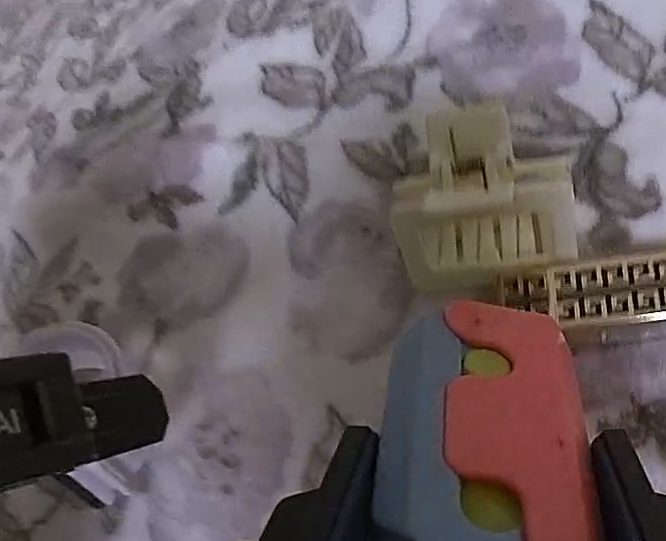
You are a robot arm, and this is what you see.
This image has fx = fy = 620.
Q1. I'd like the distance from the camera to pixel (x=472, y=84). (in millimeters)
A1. about 231 millimeters

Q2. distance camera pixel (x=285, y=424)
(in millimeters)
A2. about 190 millimeters

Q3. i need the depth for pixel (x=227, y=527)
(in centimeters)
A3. about 18.1 centimeters

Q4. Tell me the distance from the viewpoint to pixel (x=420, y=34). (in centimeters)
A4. about 25.7 centimeters

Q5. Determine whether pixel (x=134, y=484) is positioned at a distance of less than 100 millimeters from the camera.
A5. no

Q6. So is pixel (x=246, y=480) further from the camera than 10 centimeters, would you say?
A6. yes

